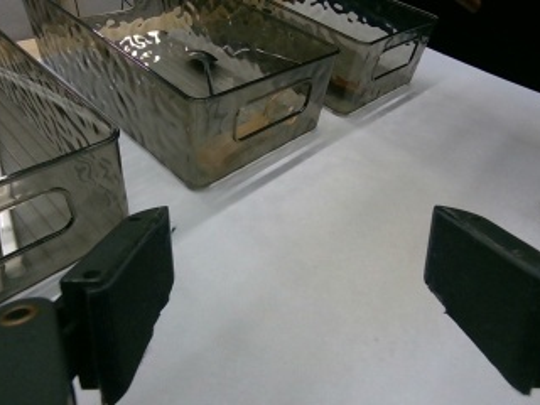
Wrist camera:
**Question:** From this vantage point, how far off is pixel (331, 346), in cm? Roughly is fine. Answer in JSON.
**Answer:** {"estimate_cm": 20}

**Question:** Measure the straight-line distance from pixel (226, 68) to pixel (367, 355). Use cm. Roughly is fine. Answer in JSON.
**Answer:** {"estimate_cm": 33}

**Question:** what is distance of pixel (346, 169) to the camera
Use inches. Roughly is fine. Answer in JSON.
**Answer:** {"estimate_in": 12}

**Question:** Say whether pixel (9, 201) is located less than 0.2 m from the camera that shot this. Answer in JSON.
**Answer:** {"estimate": true}

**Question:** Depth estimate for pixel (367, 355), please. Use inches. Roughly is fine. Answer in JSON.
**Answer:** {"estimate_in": 8}

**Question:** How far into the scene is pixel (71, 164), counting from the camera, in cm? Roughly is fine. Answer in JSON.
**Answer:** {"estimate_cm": 17}

